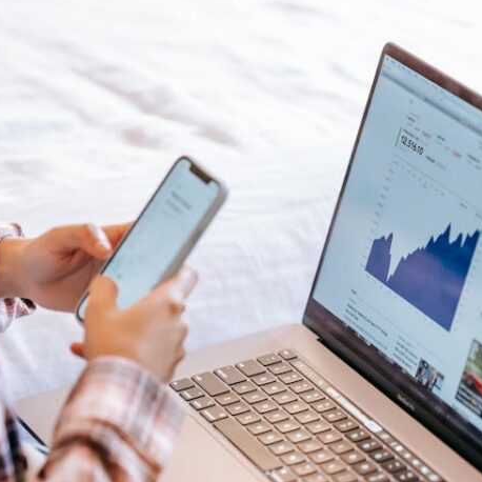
Measure longest side of the smartphone @ (x=163, y=233). Report lengths in feet. Answer in a sentence.
It's 0.5 feet long.

How far off is the laptop keyboard @ (x=309, y=439) from whoever took this picture (feet)? Tell me briefly.
4.9 feet or so.

What's the distance between the silver laptop @ (x=388, y=352) and the keyboard key @ (x=247, y=444) (feet)? Tell me briefly.
Approximately 0.5 feet.

